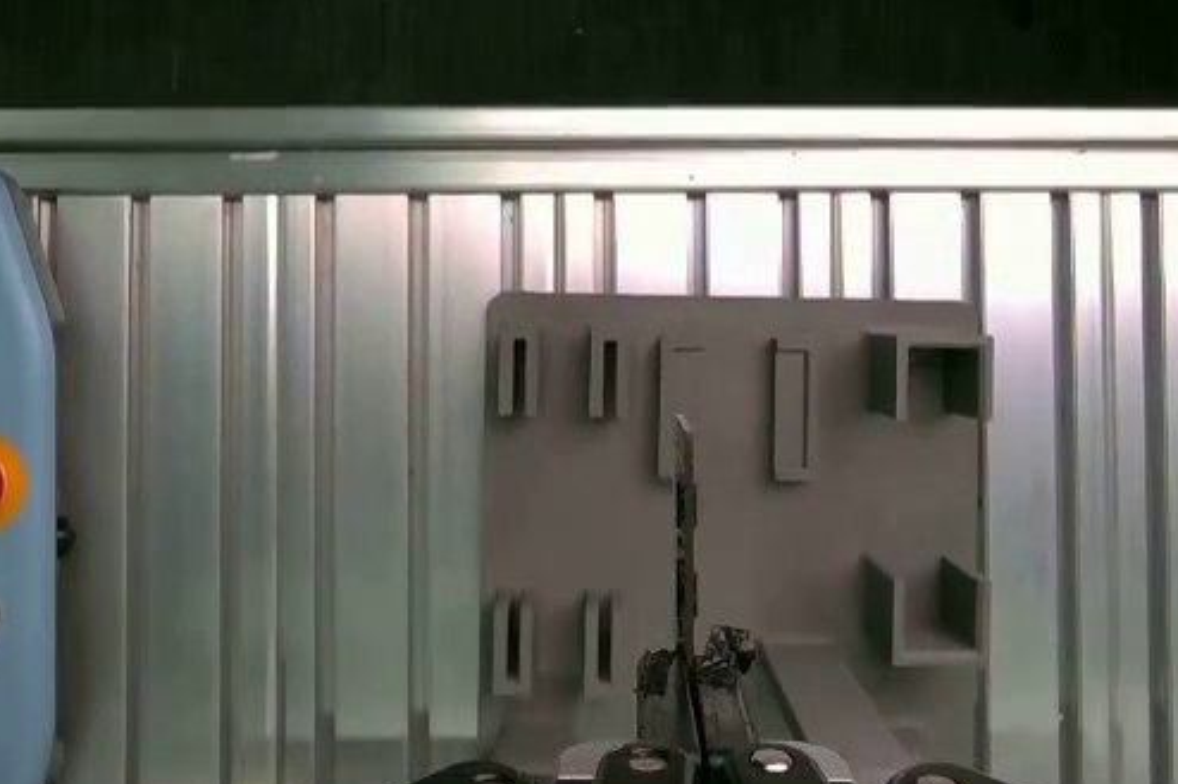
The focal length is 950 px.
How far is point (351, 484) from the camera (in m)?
0.399
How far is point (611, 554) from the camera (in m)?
0.393
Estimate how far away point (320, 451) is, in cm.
39.9
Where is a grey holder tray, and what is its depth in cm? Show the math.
Pixel: (838, 413)
Edge pixels: (485, 535), (979, 545)
Span in pixels = √((979 − 485)² + (545 − 535)²) = 494 px
Actual span ≈ 20.7 cm
Distance from the camera = focal length × actual span / span in pixels = 950 × 20.7 / 494 = 39.8 cm
